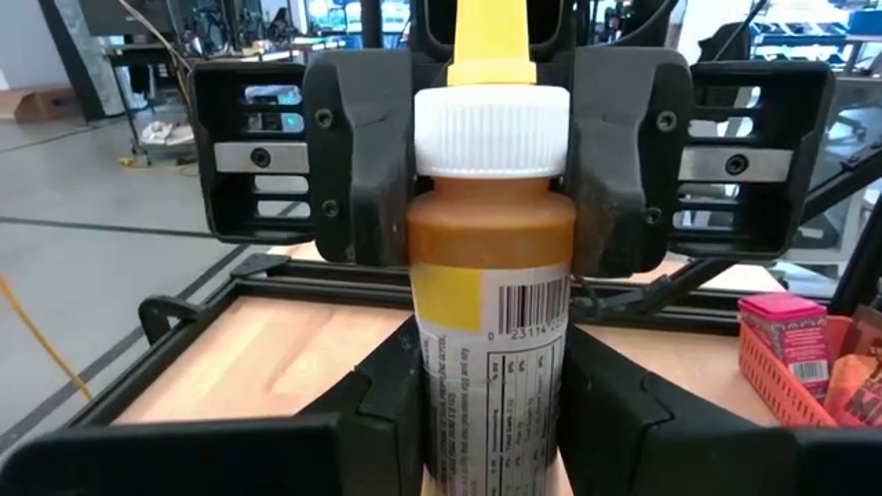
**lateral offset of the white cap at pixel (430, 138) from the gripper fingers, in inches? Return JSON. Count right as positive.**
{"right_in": -0.5}

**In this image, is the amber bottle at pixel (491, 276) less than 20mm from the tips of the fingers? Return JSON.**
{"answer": false}

